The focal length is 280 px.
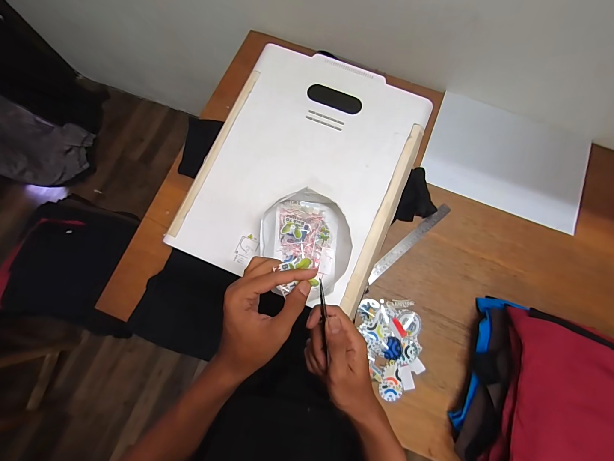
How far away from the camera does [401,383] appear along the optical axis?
2.115 feet

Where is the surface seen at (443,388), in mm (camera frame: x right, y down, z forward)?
(313, 364, 646)

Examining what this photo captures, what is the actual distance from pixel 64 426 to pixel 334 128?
1889mm

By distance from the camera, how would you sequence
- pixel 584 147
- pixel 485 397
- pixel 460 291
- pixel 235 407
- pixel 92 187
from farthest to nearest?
pixel 92 187
pixel 584 147
pixel 460 291
pixel 485 397
pixel 235 407

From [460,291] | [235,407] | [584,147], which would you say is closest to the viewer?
[235,407]

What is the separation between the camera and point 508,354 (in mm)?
564

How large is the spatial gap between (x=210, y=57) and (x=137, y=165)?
80.3 centimetres

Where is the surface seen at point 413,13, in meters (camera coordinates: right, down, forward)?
(0.280, -0.569, 0.737)

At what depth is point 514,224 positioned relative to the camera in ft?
2.36

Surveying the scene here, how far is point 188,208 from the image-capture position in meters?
0.57

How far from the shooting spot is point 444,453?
611 millimetres

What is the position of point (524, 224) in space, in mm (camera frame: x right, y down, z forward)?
(557, -15, 718)

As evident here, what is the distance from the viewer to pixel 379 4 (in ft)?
2.45

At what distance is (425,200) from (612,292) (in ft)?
1.69

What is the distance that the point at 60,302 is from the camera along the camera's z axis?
1.31 meters

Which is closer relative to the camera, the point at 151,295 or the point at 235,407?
the point at 235,407

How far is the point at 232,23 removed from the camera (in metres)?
1.66

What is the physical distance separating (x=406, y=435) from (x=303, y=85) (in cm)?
82.4

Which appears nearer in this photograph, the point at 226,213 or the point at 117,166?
the point at 226,213

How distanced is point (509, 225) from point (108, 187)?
6.427ft

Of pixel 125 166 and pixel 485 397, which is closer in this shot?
pixel 485 397

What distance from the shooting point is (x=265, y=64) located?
2.077 feet

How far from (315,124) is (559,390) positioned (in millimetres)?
707
